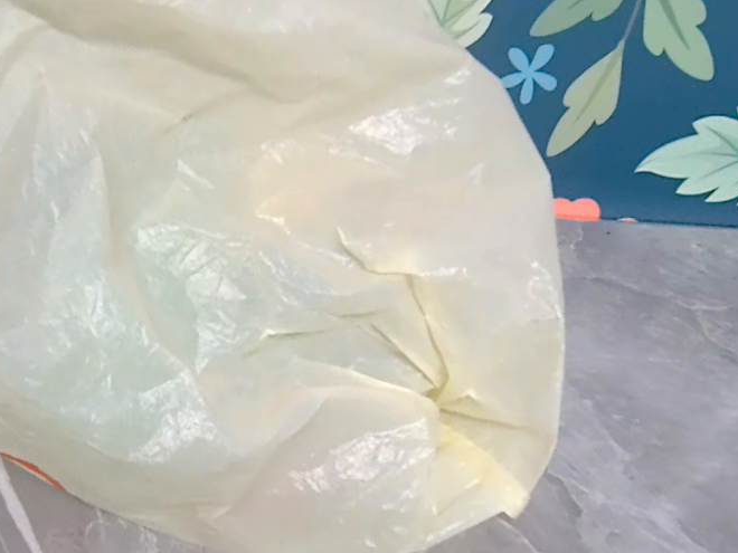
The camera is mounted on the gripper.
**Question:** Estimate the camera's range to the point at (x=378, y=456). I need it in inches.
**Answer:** 8.5

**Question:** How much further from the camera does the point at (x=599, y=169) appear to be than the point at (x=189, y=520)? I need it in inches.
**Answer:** 9.2

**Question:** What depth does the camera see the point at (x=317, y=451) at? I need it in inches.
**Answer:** 8.3

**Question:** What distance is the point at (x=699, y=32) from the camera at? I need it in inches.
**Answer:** 16.6

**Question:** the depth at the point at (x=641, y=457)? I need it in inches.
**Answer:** 11.4

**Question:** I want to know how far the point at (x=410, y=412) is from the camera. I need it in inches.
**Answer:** 8.6

